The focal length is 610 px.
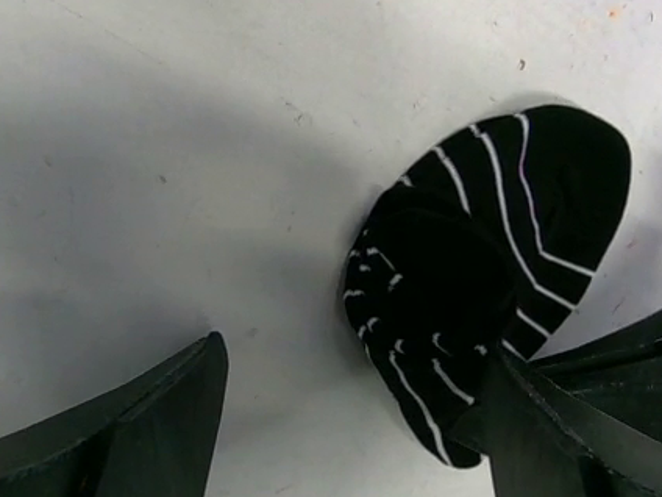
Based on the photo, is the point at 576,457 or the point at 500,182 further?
the point at 500,182

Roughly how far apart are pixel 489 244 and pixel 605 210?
6.4 cm

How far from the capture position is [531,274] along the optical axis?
0.198 m

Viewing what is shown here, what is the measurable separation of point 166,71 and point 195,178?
23 mm

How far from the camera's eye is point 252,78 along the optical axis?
141mm

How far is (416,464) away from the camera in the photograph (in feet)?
0.688

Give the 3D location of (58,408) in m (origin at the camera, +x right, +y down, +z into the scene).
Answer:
(-0.061, 0.036, 0.139)

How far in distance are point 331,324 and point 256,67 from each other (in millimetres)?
72

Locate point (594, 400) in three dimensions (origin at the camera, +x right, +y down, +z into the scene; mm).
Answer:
(79, 46, 175)

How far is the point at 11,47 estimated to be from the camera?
11.6 cm

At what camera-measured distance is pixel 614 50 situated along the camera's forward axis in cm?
20.1

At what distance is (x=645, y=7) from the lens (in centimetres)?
20.3

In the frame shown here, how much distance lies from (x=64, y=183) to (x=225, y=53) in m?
0.043

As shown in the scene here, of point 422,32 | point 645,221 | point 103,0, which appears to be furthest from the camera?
point 645,221

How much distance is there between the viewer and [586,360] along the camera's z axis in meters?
0.183

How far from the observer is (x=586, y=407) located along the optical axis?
0.318ft

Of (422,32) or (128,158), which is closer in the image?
(128,158)

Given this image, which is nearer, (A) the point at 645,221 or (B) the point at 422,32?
(B) the point at 422,32

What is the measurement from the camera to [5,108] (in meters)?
0.118

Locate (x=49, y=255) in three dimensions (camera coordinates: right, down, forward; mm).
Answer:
(-57, 2, 129)

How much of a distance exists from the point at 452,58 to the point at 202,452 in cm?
11.9

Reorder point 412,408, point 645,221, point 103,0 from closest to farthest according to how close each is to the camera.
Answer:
point 103,0 < point 412,408 < point 645,221
